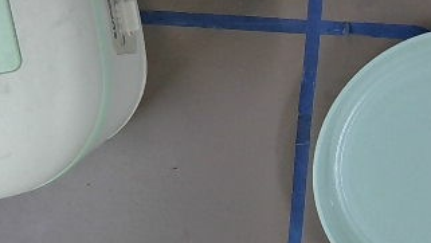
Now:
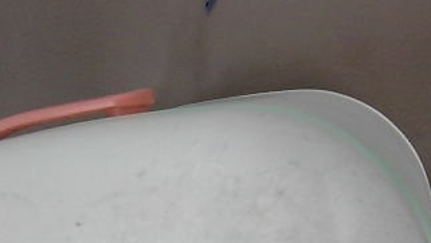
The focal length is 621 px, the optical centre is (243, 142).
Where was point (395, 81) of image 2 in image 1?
out of view
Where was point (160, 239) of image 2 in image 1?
out of view
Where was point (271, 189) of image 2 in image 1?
out of view
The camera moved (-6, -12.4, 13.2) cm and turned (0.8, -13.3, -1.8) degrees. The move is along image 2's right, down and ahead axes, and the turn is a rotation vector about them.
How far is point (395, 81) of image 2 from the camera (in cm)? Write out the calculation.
In image 1: out of view, so can't triangulate
Depth ~ 31.6 cm
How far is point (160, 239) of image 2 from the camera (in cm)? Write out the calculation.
In image 1: out of view, so can't triangulate
Depth ~ 16.1 cm
